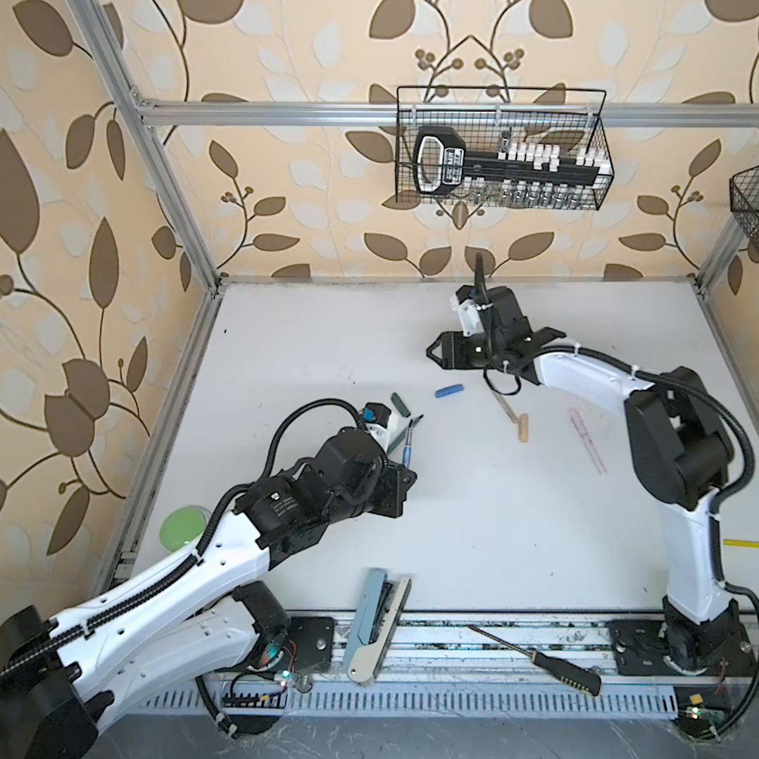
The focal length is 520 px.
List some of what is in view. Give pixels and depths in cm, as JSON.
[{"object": "black socket tool set", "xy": [441, 161], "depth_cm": 84.8}, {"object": "black handled screwdriver", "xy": [580, 679], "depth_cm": 70.6}]
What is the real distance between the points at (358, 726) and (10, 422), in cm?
61.5
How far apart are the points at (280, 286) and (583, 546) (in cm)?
84.4
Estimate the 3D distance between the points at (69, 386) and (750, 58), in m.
1.222
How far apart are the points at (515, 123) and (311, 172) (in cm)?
41.0
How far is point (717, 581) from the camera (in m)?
0.609
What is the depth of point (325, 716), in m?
0.702
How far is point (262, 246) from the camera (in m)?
1.197
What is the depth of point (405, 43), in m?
0.853
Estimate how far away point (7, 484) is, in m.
0.679
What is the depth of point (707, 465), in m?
0.554
